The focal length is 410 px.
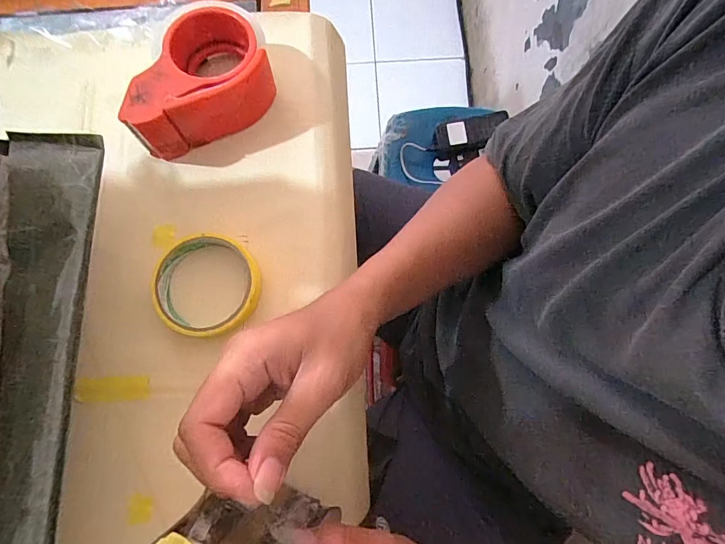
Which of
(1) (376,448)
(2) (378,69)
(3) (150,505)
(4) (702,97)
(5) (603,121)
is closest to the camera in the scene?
(4) (702,97)

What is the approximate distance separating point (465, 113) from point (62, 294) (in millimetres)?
671

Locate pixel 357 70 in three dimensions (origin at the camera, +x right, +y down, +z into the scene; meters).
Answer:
(-0.015, -0.668, 1.372)

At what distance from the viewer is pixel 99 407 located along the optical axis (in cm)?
35.1

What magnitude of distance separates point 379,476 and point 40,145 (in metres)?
0.48

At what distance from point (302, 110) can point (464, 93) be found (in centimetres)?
104.4

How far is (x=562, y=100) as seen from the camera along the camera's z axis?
29.7cm

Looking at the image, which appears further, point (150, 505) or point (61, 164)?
point (150, 505)

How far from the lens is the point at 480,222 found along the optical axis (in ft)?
1.21

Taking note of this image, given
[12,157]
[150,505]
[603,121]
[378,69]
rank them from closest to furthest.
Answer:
[603,121] → [12,157] → [150,505] → [378,69]

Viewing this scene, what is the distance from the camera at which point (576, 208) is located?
26.4cm

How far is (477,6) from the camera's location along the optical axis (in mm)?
1219

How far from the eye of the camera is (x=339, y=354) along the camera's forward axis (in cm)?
25.0

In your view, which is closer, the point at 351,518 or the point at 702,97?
the point at 702,97

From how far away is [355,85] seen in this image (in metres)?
1.44

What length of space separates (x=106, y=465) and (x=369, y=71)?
1.34 m

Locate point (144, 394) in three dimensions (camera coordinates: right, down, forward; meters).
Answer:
(-0.185, 0.104, 0.352)

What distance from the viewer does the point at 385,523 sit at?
1.585 ft

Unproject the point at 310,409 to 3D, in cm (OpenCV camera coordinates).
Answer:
(-2.9, 7.7, 23.3)

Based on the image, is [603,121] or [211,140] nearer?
[603,121]

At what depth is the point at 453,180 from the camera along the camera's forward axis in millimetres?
403

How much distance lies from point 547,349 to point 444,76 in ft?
4.18

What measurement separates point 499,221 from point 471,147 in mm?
399
